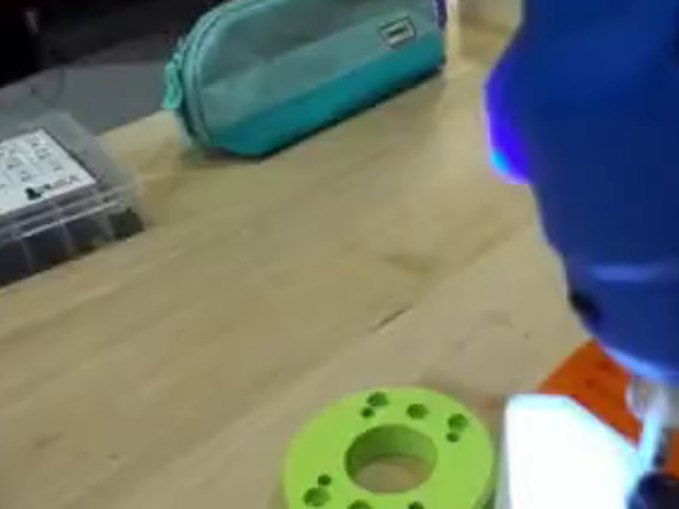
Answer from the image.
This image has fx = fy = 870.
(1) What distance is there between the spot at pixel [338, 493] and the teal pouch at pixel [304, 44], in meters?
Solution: About 0.387 m apart.
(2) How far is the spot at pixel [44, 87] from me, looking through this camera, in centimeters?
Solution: Its depth is about 159.5 cm.
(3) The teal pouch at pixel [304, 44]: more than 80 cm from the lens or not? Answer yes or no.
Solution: no
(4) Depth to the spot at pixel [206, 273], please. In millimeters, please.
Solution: About 519 mm.
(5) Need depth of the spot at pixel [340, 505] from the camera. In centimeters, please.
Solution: Around 34.2 cm.
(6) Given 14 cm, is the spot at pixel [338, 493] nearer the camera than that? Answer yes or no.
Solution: no
